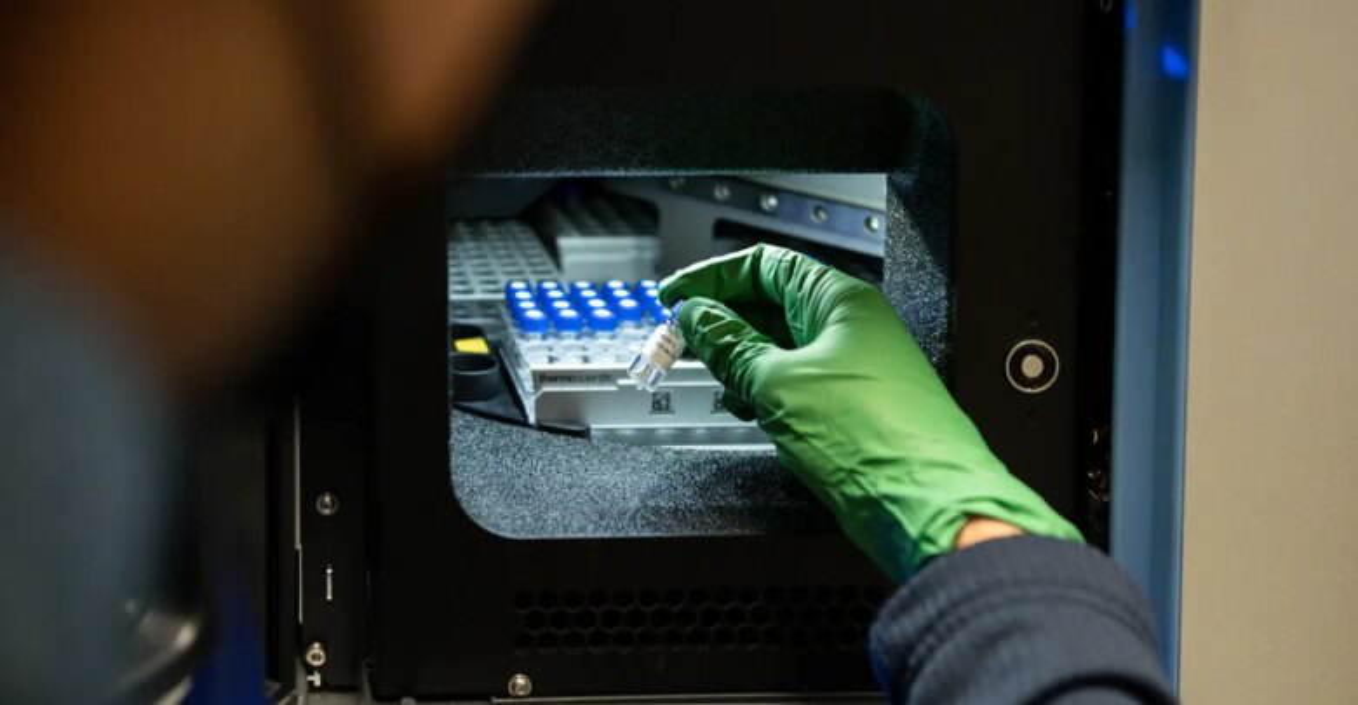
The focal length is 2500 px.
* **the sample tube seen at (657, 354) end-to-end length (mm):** 30
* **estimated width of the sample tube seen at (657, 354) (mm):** 11
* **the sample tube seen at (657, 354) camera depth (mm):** 784
